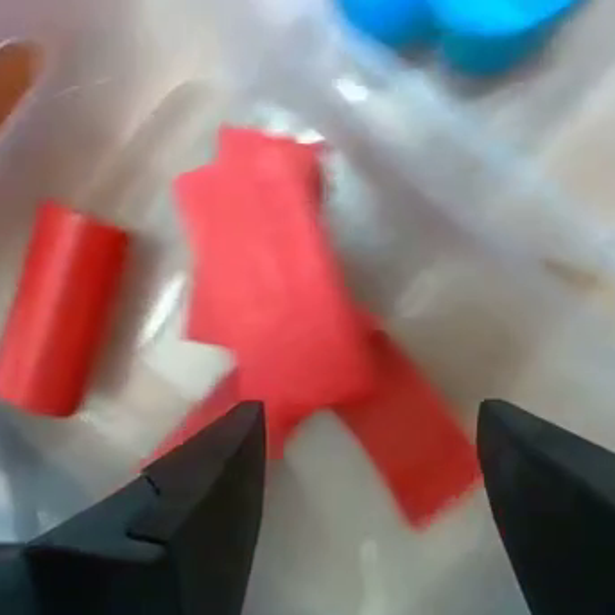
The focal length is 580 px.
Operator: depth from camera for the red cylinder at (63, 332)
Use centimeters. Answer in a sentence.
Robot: The red cylinder at (63, 332) sits about 18.9 centimeters away.
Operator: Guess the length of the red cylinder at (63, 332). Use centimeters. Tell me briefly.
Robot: around 6.8 centimeters
